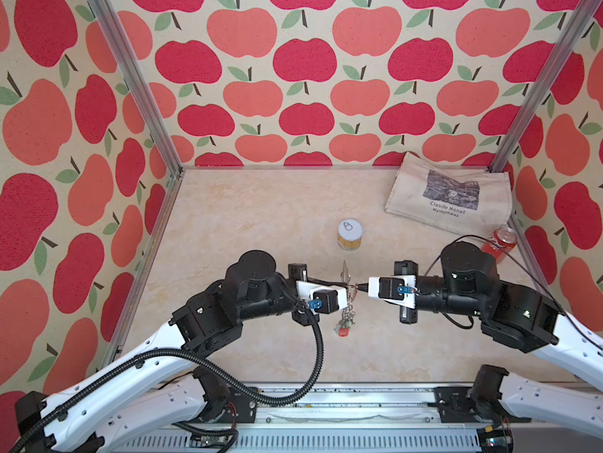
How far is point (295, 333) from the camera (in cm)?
86.7
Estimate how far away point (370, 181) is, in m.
1.21
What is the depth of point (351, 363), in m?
0.81
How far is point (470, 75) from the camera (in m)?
1.01
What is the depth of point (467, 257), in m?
0.47
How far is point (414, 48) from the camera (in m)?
0.96
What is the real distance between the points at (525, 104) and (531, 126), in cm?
7.9
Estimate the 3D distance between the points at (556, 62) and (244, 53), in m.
0.88
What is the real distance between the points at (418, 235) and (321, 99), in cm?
53.3
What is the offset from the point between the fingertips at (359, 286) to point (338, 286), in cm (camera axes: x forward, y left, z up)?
-8.5, 4.4, 2.3
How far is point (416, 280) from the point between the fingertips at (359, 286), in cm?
11.3
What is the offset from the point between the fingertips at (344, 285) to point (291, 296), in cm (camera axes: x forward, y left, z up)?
-7.3, 9.4, 0.1
